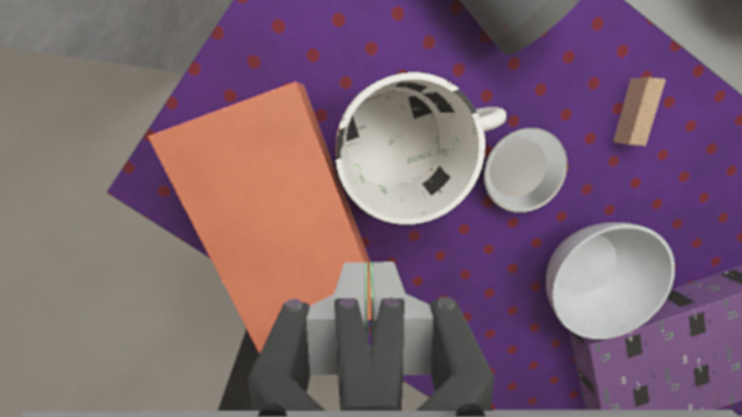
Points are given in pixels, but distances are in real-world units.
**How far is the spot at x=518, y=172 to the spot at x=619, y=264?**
Approximately 14.6 cm.

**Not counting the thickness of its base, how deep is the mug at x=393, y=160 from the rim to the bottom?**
Approximately 7.3 cm.

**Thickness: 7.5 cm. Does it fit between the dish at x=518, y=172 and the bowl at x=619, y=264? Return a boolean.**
False

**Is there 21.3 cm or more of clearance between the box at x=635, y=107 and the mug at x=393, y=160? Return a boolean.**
False

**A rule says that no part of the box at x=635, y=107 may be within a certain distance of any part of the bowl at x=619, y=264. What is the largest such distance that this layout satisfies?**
Approximately 6.7 cm.

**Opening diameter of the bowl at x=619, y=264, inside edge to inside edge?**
Approximately 10.5 cm.

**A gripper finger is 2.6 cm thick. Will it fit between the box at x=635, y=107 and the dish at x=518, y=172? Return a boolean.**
True

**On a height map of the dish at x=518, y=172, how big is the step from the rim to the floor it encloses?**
Approximately 1.4 cm.

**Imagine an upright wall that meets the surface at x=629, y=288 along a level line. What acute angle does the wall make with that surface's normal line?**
Approximately 58°.

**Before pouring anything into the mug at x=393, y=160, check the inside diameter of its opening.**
Approximately 9.2 cm.

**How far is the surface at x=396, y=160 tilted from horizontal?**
Approximately 0°.

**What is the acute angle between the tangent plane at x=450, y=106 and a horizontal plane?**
Approximately 86°.

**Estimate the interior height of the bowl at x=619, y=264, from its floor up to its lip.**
Approximately 4.1 cm.

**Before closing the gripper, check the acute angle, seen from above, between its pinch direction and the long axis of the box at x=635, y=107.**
Approximately 83°.

